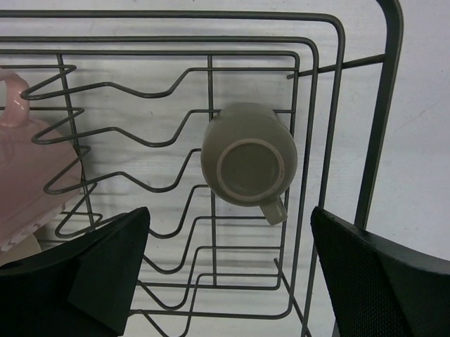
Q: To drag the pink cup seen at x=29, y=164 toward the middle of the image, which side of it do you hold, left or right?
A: right
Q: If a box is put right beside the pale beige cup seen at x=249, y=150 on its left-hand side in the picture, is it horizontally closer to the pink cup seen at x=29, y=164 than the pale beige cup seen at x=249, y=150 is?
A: yes
